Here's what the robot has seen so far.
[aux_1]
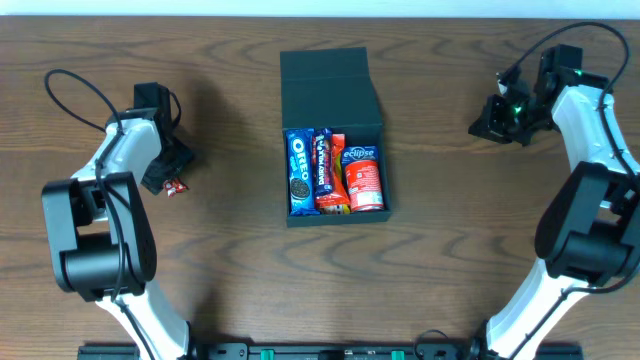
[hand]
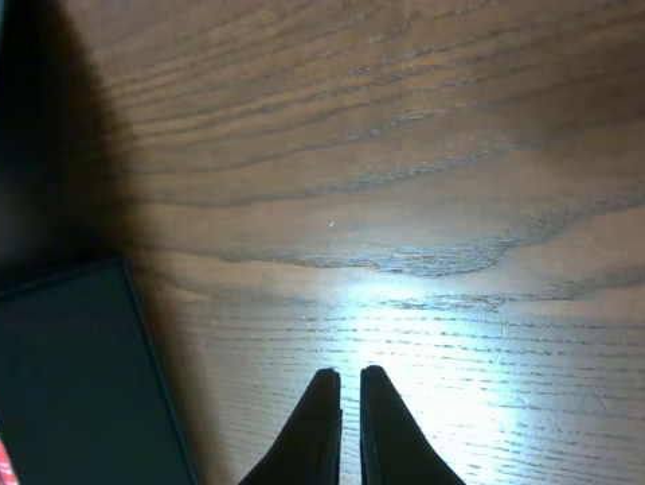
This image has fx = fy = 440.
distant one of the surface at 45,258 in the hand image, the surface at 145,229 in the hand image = surface at 45,258 in the hand image
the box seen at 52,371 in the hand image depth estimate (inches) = 8.1
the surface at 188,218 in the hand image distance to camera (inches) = 8.4
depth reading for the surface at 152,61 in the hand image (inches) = 7.8
